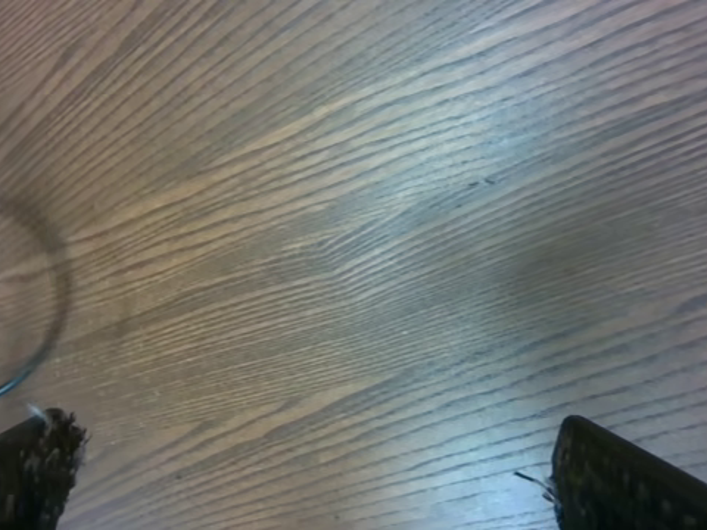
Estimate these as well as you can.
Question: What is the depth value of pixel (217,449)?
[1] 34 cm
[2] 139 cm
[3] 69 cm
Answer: [1]

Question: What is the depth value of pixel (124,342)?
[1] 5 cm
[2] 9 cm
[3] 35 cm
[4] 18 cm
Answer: [3]

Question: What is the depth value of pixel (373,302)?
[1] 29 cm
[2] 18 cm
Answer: [1]

